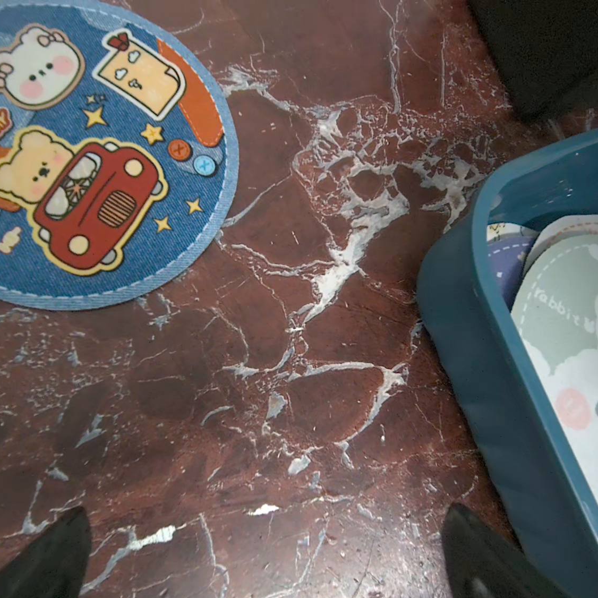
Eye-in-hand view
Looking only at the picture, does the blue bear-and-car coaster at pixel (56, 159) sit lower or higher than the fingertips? Higher
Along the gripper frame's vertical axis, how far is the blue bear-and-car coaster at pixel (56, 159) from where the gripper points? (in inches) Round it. Up by 3 in
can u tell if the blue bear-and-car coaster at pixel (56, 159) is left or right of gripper Left
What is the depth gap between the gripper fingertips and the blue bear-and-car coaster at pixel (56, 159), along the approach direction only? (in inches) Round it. 6 in
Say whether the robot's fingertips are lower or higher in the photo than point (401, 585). Higher
